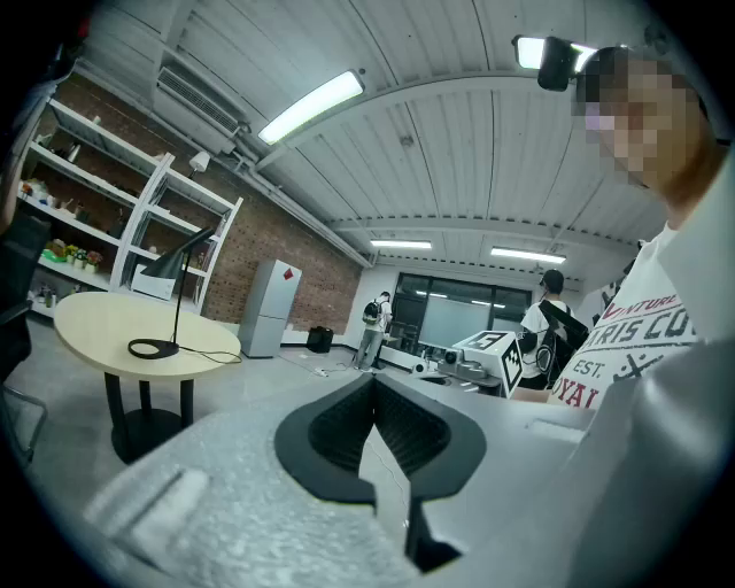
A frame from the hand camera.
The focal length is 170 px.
[request] What distance is the surface at (x=303, y=334) from the camera at?
A) 3.5 metres
B) 2.3 metres
C) 5.5 metres
[reply] A) 3.5 metres
[request] Is it the surface at (x=295, y=224) or the surface at (x=394, y=315) that's farther from the camera?
A) the surface at (x=295, y=224)
B) the surface at (x=394, y=315)
[reply] B) the surface at (x=394, y=315)
[request] From the camera, how far is the surface at (x=426, y=306)?
A) 7.7 metres
B) 4.2 metres
[reply] B) 4.2 metres
[request] the camera and the surface at (x=296, y=195) more than 7 metres apart?
A) Yes
B) No
[reply] B) No
[request] Using depth, how far is the surface at (x=426, y=306) from the surface at (x=447, y=332)?
A) 3.2 metres
B) 0.8 metres
C) 1.6 metres
D) 6.5 metres
[reply] B) 0.8 metres
[request] Checking: how far is the surface at (x=442, y=264) from my camera right now?
A) 29.1 metres
B) 14.9 metres
C) 3.9 metres
D) 7.6 metres
[reply] C) 3.9 metres
[request] Is the surface at (x=447, y=332) at less than 7 metres from the camera?
A) No
B) Yes
[reply] B) Yes
